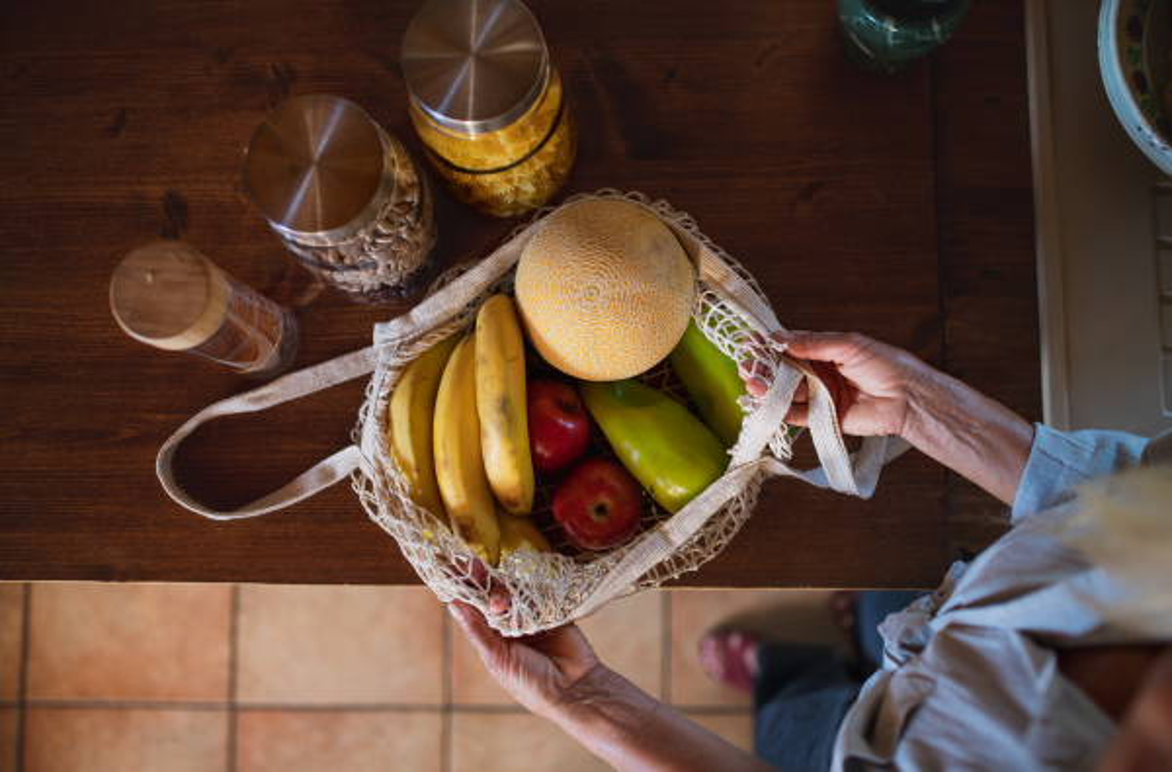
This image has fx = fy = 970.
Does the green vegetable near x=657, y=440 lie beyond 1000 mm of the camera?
No
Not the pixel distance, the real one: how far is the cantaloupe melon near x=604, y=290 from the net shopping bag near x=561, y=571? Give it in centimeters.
23.1 cm
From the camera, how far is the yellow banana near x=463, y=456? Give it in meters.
0.778 m
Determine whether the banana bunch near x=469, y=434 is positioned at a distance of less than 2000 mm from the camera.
Yes
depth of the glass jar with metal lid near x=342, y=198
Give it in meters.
0.703 m
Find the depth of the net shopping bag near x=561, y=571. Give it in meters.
0.775 m
